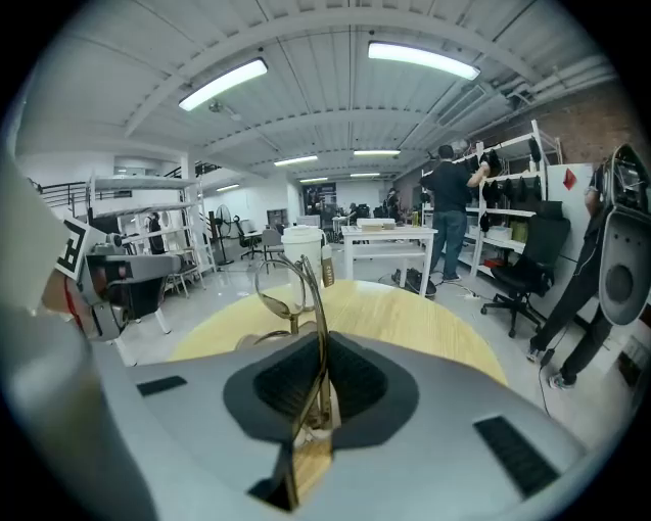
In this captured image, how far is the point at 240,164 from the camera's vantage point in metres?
3.786

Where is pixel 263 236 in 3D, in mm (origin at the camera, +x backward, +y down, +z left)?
(-2311, -376, 980)

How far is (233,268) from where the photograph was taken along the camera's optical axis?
9.726ft

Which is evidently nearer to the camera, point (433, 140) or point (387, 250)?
point (387, 250)

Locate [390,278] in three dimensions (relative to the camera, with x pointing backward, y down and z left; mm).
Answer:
(-2106, 258, -933)

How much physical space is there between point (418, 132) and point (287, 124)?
9.521 feet

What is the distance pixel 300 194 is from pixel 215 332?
529.3 cm

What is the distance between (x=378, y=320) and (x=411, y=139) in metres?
4.688

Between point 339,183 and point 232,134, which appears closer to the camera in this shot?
point 232,134

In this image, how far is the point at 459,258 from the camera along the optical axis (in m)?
2.063

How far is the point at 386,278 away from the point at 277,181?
4509 mm

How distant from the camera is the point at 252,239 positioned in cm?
338.8

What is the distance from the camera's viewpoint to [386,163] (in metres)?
4.330

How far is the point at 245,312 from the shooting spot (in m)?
0.355

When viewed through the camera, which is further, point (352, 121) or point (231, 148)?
point (231, 148)

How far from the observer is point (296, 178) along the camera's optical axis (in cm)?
480.1

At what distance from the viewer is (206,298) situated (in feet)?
5.806
